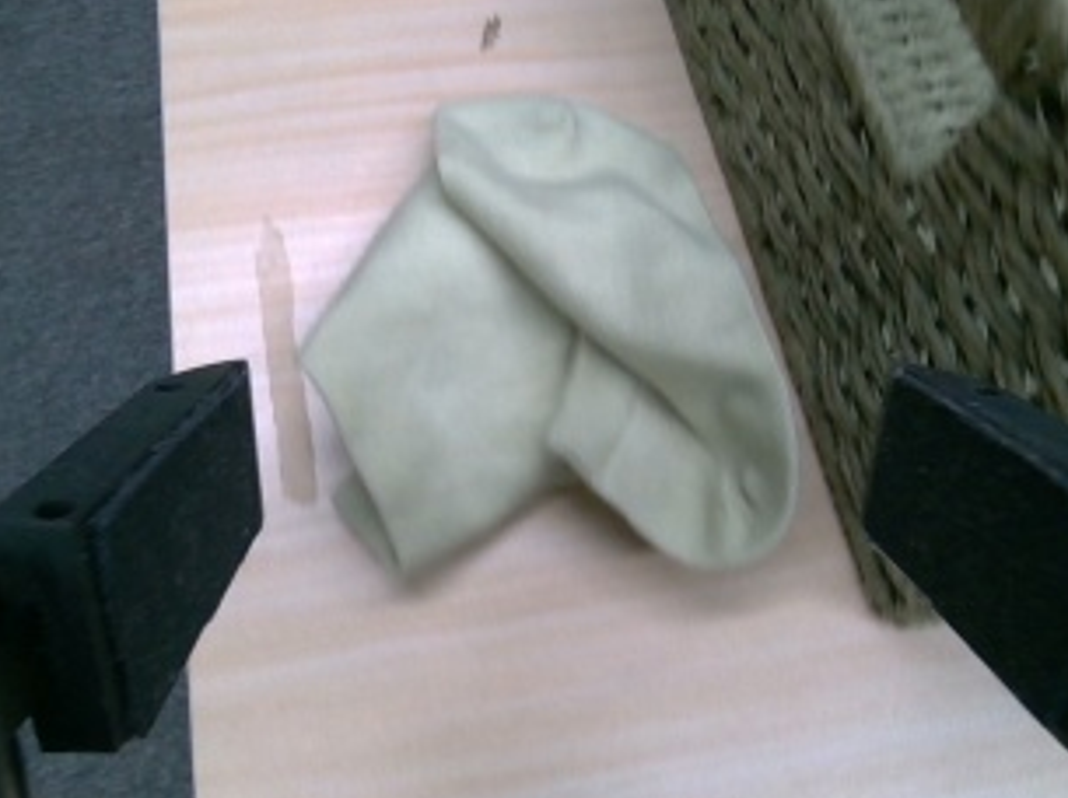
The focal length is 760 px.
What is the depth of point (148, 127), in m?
1.007
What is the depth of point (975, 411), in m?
0.082
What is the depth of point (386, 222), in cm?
21.9
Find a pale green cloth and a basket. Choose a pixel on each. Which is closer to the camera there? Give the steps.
Pale green cloth: pixel (541, 355), depth ≈ 21.5 cm
Basket: pixel (989, 236), depth ≈ 14.5 cm
Compare the depths: 14.5 < 21.5
Closer to the camera: basket
